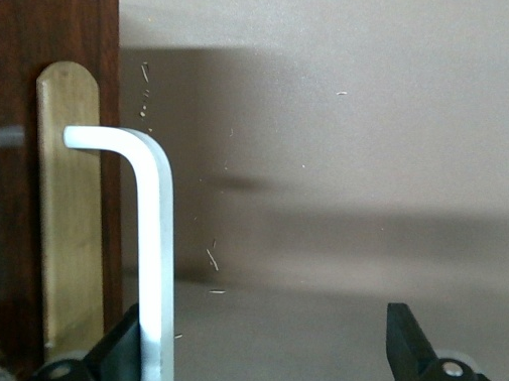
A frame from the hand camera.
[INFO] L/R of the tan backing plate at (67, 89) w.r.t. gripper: left
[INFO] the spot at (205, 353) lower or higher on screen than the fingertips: lower
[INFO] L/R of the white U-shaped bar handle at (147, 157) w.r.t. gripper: left
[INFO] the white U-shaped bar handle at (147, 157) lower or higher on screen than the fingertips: higher
